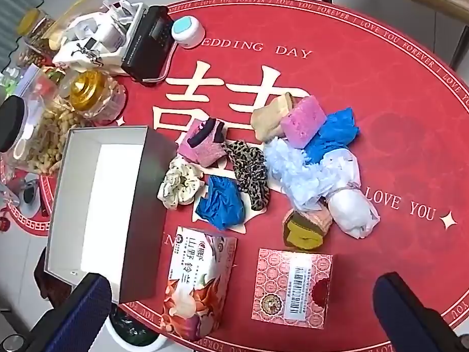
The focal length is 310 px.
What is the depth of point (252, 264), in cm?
46.5
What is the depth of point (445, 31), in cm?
80.9
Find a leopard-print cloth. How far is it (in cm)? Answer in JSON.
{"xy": [247, 159], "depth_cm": 46.6}
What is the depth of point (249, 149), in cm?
47.0
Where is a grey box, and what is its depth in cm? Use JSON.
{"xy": [109, 215], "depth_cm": 57.2}
